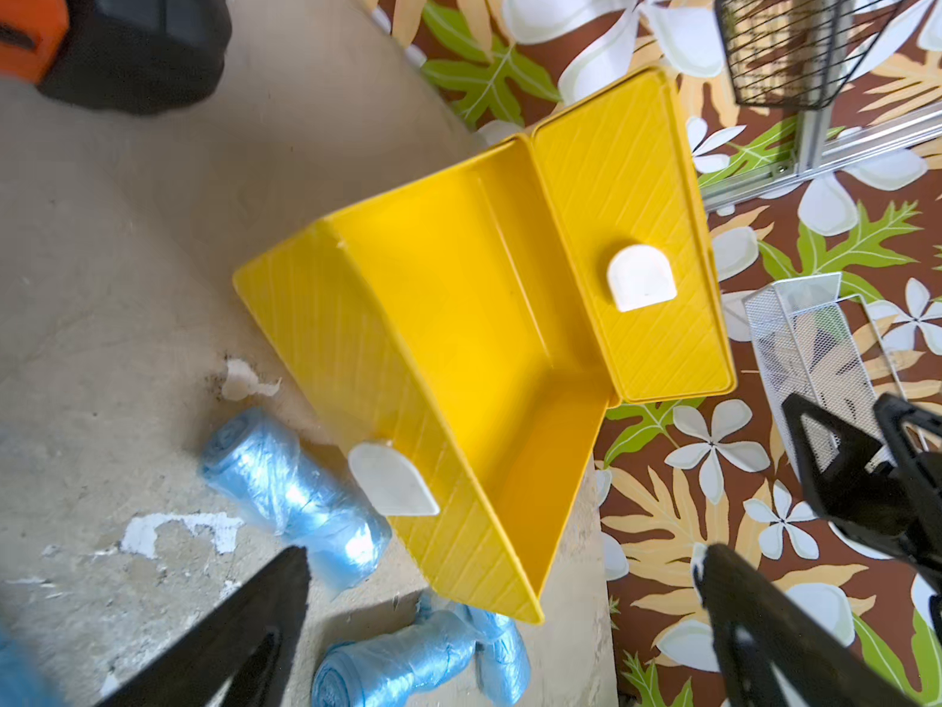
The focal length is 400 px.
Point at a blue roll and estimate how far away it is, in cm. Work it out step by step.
Location: (289, 495)
Edge pixels: (218, 429), (375, 568)
Size in pixels = √((375 - 218)² + (568 - 429)²) = 210 px
Physical size ≈ 10.6 cm
Depth = focal length · physical size / size in pixels = 400 · 10.6 / 210 = 20.2 cm
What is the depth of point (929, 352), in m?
0.53
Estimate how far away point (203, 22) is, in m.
0.16
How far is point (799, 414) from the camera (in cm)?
29.3
